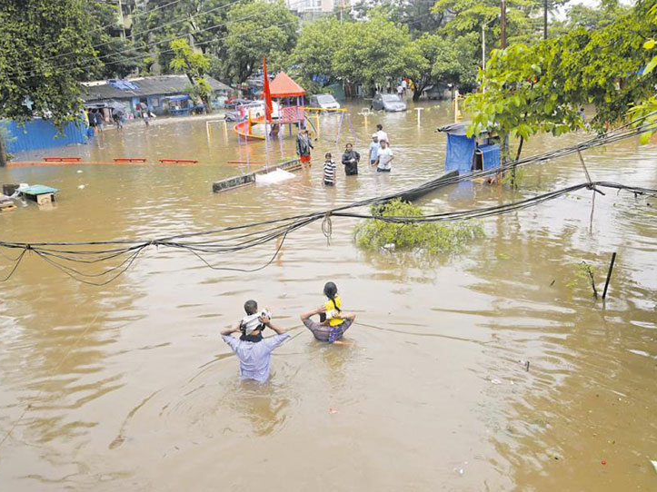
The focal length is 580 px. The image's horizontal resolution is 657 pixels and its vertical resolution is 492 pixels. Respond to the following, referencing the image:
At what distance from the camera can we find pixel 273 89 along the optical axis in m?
28.1

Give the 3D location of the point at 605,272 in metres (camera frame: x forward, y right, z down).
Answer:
(10.25, 4.89, 0.47)

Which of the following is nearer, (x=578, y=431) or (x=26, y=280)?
(x=578, y=431)

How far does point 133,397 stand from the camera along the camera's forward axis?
23.6 ft

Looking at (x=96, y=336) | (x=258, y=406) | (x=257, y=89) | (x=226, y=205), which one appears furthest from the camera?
(x=257, y=89)

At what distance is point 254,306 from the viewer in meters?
7.02

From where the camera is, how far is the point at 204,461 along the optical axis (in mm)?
5944

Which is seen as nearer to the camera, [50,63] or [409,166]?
[409,166]

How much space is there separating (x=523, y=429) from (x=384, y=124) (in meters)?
31.7

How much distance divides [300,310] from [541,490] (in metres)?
4.82

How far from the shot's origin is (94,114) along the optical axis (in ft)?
141

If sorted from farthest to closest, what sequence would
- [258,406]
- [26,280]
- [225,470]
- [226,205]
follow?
1. [226,205]
2. [26,280]
3. [258,406]
4. [225,470]

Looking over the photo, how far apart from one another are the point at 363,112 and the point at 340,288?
36307mm

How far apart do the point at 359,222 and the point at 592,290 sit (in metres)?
5.63

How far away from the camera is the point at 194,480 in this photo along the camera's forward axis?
224 inches

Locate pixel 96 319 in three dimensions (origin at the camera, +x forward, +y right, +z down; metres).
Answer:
(9.50, -3.83, 1.21)

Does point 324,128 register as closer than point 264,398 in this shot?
No

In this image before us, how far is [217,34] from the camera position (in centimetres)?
5842

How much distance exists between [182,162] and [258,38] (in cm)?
3313

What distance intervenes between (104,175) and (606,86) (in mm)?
19289

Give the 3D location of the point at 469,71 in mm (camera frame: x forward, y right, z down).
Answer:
(52395, 12729, -15816)

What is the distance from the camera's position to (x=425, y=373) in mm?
7361

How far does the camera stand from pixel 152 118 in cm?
5030
